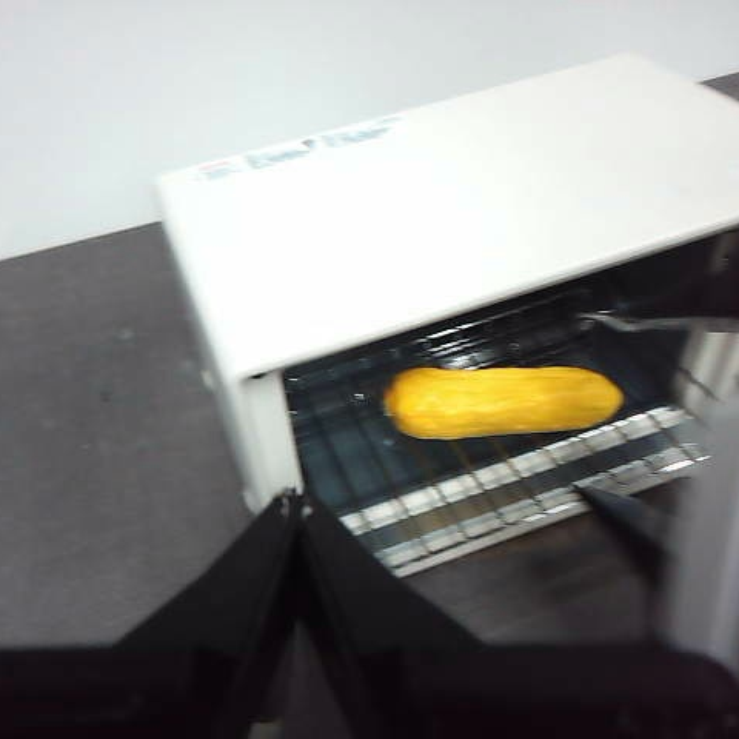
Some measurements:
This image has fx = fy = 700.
> What distance separates the corn from the camera?
391 millimeters.
> Edge to edge, how wide is the corn?
38 millimeters.
> Whats the length of the corn
138 millimeters.
> Taking depth into account, what's the distance between the corn at (504, 401) and the oven at (454, 200)?
114 millimeters.
